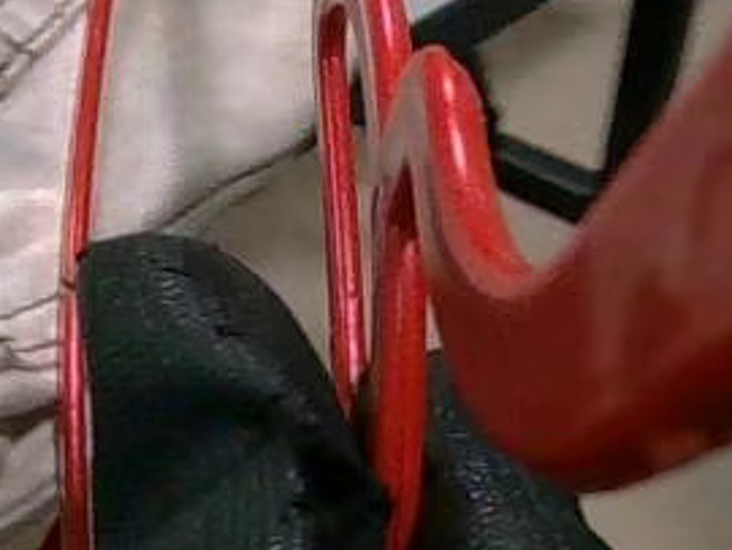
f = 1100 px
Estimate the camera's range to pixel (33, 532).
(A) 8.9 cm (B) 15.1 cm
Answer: (B) 15.1 cm
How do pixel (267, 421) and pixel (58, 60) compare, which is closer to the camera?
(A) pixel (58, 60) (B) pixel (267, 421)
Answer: (B) pixel (267, 421)
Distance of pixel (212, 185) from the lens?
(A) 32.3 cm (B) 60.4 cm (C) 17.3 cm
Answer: (C) 17.3 cm
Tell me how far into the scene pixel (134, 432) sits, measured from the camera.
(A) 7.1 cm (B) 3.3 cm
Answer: (A) 7.1 cm
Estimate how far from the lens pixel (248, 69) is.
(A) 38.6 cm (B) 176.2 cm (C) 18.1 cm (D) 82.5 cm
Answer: (C) 18.1 cm
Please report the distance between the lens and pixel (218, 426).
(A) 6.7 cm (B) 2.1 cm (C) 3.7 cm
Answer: (A) 6.7 cm
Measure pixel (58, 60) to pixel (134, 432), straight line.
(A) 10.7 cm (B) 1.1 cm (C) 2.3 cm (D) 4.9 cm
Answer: (A) 10.7 cm
